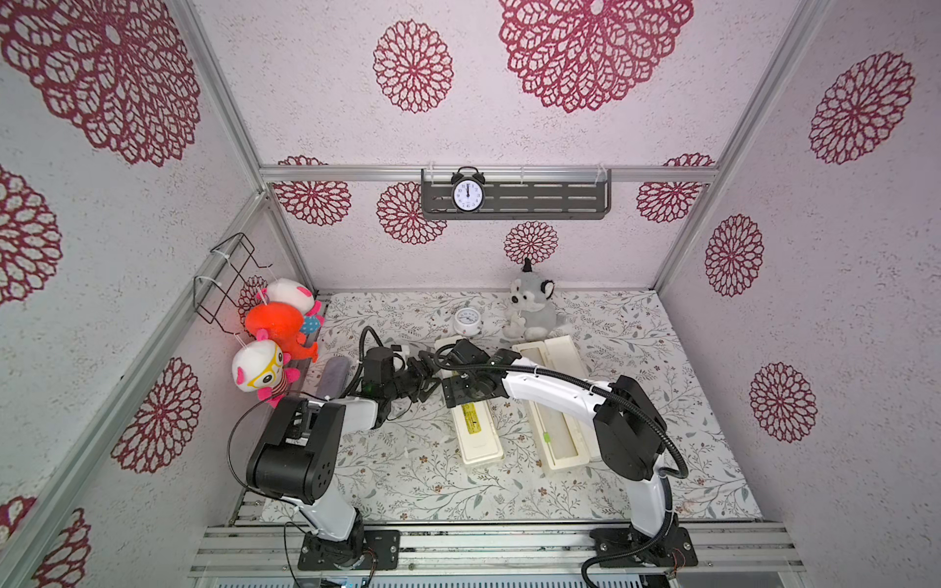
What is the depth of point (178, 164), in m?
0.70
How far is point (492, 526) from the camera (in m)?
0.79
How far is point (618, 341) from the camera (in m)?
1.11
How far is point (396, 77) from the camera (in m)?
0.80
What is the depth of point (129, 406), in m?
0.57
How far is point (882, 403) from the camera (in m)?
0.60
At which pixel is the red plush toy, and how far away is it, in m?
(282, 322), 0.890 m
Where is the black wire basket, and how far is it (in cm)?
(225, 263), 79.4 cm
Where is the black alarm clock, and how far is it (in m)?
(467, 189), 0.911 m
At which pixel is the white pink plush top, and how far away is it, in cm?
(291, 292), 96.5 cm
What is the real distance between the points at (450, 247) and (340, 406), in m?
0.74
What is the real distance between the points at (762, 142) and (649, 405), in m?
0.75
